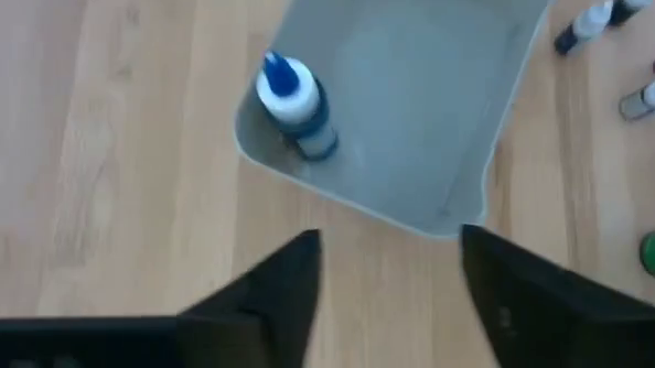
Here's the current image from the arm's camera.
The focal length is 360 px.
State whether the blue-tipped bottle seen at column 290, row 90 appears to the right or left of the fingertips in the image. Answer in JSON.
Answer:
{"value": "left"}
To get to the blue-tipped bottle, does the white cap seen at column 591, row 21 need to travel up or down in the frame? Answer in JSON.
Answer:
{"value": "down"}
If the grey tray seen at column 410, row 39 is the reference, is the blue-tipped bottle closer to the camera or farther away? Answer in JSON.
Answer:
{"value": "closer"}
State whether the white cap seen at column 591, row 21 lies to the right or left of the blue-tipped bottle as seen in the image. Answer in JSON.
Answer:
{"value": "right"}
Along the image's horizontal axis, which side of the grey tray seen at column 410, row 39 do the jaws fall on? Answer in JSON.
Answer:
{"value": "left"}
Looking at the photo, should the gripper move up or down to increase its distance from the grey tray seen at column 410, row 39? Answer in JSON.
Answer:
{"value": "down"}
